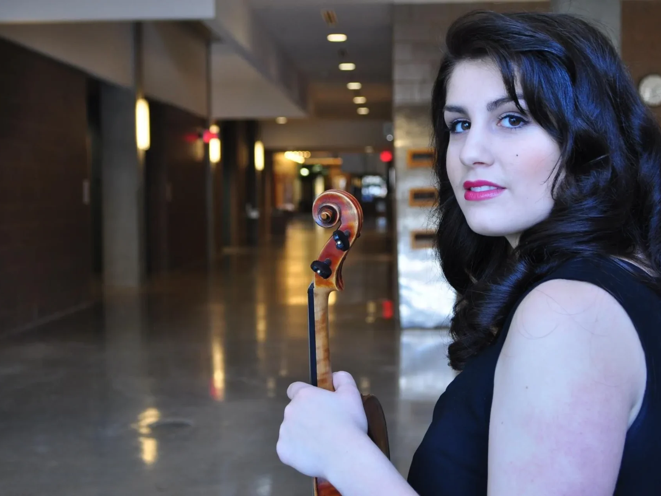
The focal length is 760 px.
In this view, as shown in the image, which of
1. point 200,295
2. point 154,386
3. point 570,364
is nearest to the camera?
point 570,364

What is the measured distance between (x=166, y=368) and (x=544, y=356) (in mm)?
4617

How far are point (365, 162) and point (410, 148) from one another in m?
24.4

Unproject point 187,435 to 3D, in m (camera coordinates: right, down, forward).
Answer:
(-0.69, 0.90, 3.66)

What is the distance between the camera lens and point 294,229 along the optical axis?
84.2 ft

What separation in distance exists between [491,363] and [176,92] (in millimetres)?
9716

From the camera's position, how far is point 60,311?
24.7 ft

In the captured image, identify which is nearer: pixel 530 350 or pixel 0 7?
pixel 530 350

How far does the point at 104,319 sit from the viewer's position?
7135 mm

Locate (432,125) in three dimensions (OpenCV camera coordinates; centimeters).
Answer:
(17, -20, 124)

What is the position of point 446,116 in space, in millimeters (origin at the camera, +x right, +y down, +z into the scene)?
(154, -175, 999)

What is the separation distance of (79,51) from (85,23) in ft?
1.39

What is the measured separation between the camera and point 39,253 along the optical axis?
7117 millimetres

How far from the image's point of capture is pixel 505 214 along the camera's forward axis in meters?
0.89

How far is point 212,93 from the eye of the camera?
43.2 feet

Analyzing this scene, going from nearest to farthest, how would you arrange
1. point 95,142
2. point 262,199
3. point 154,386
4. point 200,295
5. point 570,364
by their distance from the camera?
point 570,364
point 154,386
point 200,295
point 95,142
point 262,199

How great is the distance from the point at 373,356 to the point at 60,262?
12.4 ft

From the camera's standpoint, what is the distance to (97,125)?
11373 mm

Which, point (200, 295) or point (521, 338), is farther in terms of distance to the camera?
point (200, 295)

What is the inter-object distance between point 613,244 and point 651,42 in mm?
6500

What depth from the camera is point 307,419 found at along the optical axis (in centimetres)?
89

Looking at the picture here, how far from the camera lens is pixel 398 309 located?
6799mm

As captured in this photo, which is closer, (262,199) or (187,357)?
(187,357)
